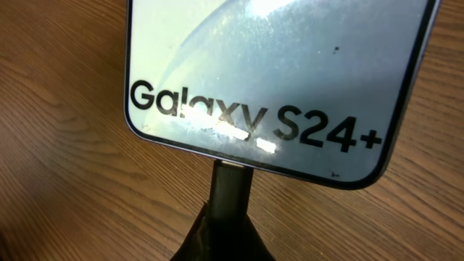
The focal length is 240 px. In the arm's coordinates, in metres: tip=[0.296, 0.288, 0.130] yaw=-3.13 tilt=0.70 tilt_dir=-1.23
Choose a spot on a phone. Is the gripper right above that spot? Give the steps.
Phone: pixel (275, 65)
Where the gripper would land: (268, 197)
Error right in the image ≈ 0.024 m
Error up in the image ≈ 0.041 m
Image right, in the arm's axes = (cos(yaw), sin(yaw)) = (cos(-3.13), sin(-3.13)) = (-1.000, -0.012)
Image up, in the arm's axes = (-sin(yaw), cos(yaw)) = (0.012, -1.000)
Move = error right * image right + error up * image up = 0.024 * (-1.000, -0.012) + 0.041 * (0.012, -1.000) = (-0.024, -0.041) m
Goal = tip + move = (0.296, 0.288) + (-0.024, -0.041) = (0.272, 0.247) m
Distance to move = sqrt((-0.024)^2 + (-0.041)^2) = 0.048 m
Lined up (within 0.02 m)? 0.048 >= 0.02, so no
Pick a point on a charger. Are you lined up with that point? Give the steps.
Charger: pixel (232, 184)
Where the gripper would land: (268, 197)
Error right in the image ≈ 0.008 m, after correcting for the viewing angle (in raw pixels, the point is left of the landing spot)
Error up in the image ≈ 0.013 m
Image right, in the arm's axes = (cos(yaw), sin(yaw)) = (cos(-3.13), sin(-3.13)) = (-1.000, -0.012)
Image up, in the arm's axes = (-sin(yaw), cos(yaw)) = (0.012, -1.000)
Move = error right * image right + error up * image up = 0.008 * (-1.000, -0.012) + 0.013 * (0.012, -1.000) = (-0.008, -0.013) m
Goal = tip + move = (0.296, 0.288) + (-0.008, -0.013) = (0.288, 0.275) m
Distance to move = sqrt((-0.008)^2 + (-0.013)^2) = 0.015 m
Lined up (within 0.02 m)? 0.015 < 0.02, so yes
